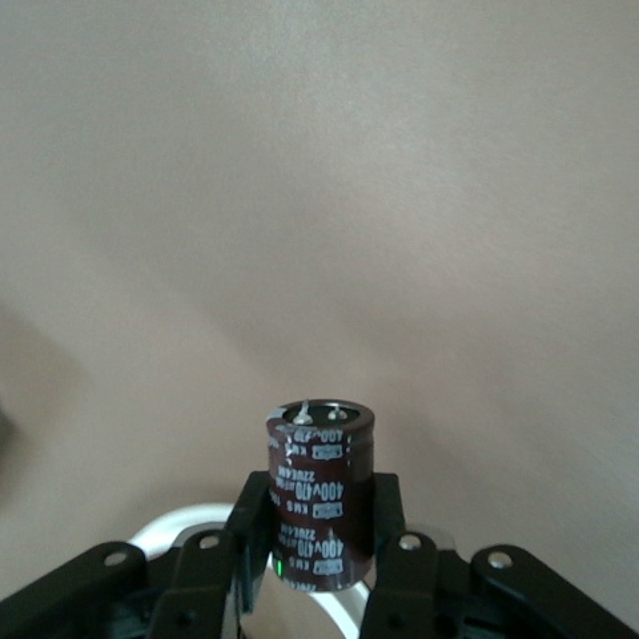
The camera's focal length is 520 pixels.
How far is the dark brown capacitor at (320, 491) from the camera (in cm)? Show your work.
Real size ≈ 5.1 cm
Edges: (320, 400), (320, 590)
Size in the image = 590 − 400 = 190 px
Depth = focal length × real size ÷ size in the image = 520 × 5.1 ÷ 190 = 14.0 cm
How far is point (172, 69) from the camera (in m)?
0.229
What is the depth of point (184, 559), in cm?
11.0
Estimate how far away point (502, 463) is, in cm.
22.2
